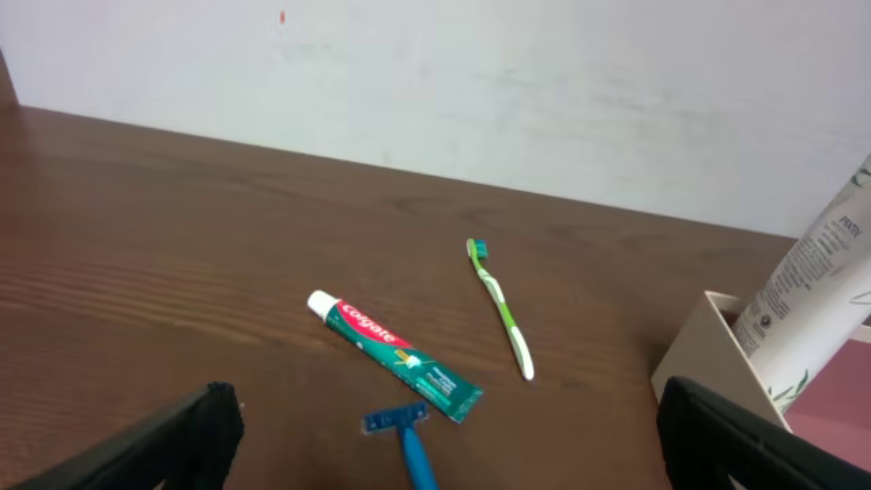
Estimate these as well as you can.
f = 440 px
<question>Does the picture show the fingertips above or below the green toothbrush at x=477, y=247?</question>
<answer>below</answer>
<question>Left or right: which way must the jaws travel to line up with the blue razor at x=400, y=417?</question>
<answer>left</answer>
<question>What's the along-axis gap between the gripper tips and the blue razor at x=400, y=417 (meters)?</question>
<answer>0.133 meters</answer>
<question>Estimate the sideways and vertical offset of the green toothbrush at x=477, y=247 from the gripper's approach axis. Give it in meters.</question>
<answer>0.038 meters right; 0.129 meters down</answer>
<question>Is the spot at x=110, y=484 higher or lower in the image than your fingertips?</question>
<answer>lower</answer>
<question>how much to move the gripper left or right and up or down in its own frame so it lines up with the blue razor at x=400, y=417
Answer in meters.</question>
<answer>0.024 meters left; 0.149 meters down</answer>
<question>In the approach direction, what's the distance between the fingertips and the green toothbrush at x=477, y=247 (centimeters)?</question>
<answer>33.6 centimeters</answer>
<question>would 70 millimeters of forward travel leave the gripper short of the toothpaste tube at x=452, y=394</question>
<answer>yes</answer>
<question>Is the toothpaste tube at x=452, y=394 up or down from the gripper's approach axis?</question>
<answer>down</answer>
